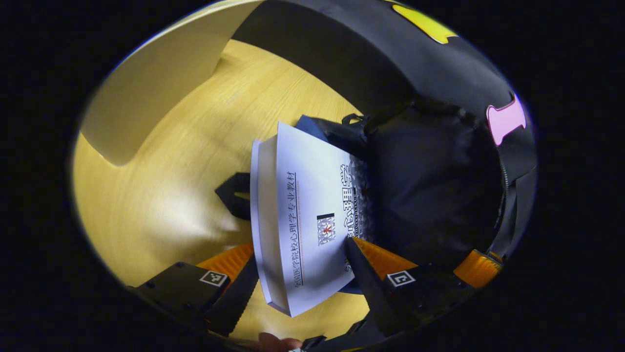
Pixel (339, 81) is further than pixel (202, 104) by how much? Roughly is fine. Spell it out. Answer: Eighteen centimetres.
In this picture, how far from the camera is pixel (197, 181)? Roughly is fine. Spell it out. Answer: Twelve centimetres.
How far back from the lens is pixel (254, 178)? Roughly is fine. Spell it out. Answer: Eleven centimetres.
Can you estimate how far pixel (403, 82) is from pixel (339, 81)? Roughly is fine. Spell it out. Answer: Sixteen centimetres.
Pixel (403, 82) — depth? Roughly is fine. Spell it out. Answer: Twenty-four centimetres.
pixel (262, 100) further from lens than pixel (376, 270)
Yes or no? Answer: Yes.
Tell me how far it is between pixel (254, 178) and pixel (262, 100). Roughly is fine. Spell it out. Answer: Fourteen centimetres.
